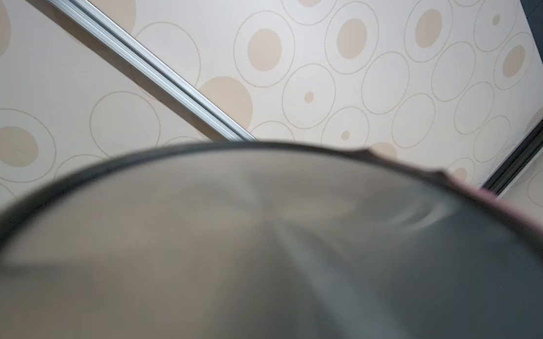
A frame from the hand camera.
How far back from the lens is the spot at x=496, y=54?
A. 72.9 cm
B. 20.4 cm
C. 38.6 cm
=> A. 72.9 cm
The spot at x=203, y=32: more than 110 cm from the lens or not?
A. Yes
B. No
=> B. No
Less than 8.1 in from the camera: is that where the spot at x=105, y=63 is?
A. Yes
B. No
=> B. No
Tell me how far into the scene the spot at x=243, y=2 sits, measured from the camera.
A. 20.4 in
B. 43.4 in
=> A. 20.4 in
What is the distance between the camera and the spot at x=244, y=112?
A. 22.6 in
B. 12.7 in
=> A. 22.6 in
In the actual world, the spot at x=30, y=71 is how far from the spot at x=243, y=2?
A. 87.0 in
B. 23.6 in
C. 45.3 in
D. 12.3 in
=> D. 12.3 in
